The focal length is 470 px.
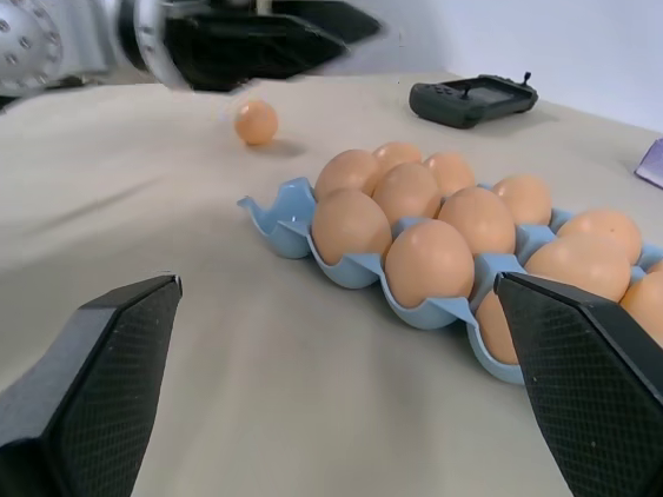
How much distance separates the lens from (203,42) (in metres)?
0.232

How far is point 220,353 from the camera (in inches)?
8.12

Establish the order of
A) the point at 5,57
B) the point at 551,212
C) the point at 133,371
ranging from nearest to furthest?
the point at 133,371, the point at 5,57, the point at 551,212

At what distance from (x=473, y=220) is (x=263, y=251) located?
0.412 ft

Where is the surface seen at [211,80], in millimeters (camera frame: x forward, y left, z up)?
(248, 65, 90)

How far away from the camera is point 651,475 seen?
2.34 inches

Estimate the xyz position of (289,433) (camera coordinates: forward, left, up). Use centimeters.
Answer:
(17.3, 1.6, -7.0)

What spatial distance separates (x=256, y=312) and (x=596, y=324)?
7.14 inches

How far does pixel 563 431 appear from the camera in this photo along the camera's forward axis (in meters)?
0.078

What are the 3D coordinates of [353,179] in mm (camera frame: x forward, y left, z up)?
(295, -14, 44)

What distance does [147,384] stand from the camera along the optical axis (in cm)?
8.0

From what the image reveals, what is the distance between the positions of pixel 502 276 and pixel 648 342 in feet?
0.125

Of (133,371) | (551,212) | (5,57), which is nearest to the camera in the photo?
(133,371)

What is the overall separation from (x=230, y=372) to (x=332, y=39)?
156 mm

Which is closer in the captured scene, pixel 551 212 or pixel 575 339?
pixel 575 339

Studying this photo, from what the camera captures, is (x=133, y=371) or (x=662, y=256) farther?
(x=662, y=256)

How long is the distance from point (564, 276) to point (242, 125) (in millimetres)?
319

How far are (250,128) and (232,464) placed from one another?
1.114 ft

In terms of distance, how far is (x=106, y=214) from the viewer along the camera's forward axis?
31.1 centimetres

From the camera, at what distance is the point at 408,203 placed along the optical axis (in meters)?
0.270

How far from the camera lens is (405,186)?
0.897ft

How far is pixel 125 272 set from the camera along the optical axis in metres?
0.256

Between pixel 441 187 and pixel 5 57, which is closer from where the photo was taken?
pixel 5 57
